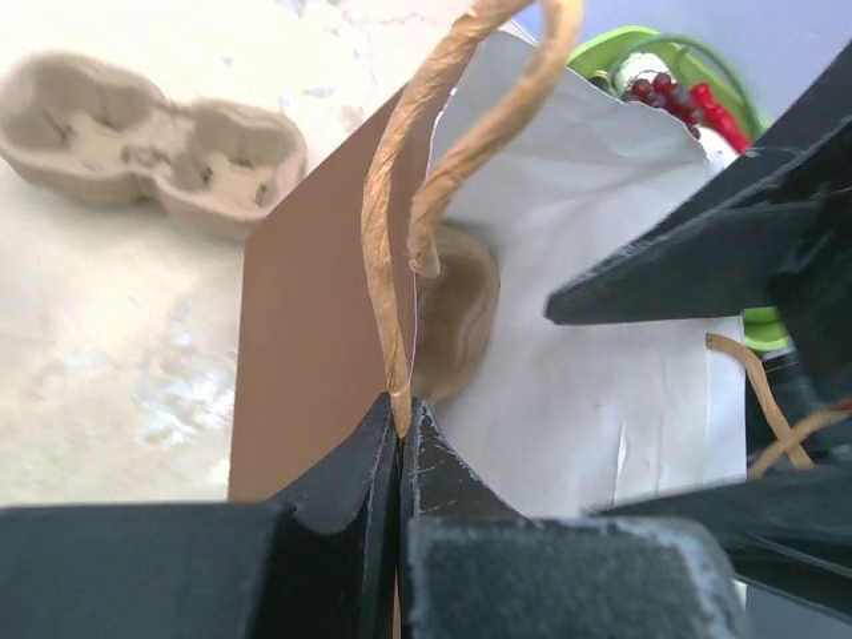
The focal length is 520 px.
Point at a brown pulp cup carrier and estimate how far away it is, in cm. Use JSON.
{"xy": [93, 133], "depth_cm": 41.8}
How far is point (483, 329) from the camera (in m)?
0.286
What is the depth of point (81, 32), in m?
0.487
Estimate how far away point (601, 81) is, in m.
0.595
